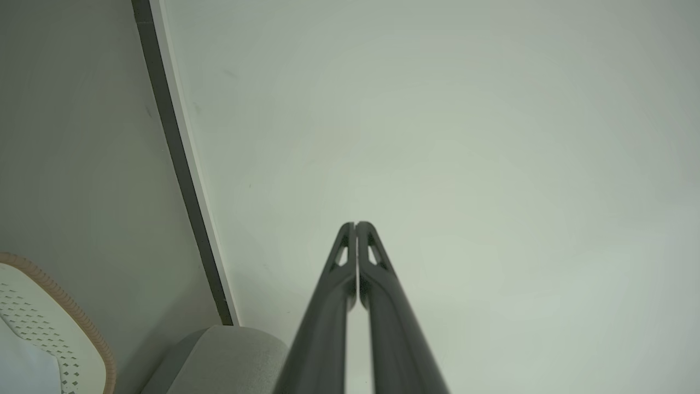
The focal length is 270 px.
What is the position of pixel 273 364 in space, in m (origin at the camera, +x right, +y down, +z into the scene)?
(-0.187, 0.374, 0.635)

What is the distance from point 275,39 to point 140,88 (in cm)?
32.9

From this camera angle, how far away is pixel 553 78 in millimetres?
569

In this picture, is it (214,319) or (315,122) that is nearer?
(315,122)

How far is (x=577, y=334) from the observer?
928 millimetres

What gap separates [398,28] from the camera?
545 millimetres

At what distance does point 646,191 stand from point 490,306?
1.758 ft

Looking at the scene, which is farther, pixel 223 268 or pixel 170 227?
pixel 223 268

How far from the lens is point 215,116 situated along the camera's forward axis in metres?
0.640

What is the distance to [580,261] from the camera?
779 millimetres

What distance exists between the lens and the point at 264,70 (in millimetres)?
589

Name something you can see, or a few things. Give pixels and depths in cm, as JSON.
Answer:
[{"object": "seat", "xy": [219, 359], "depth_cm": 62.3}, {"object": "basket", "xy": [59, 323], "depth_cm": 32.8}]

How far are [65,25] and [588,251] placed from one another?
4.312 feet

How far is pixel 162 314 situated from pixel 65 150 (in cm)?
44.9

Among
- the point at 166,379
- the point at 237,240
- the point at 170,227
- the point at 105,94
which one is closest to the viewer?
the point at 105,94

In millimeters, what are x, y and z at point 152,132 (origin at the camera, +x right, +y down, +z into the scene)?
(-478, -188, 627)

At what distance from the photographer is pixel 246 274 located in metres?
0.869

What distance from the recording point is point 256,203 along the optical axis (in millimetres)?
746
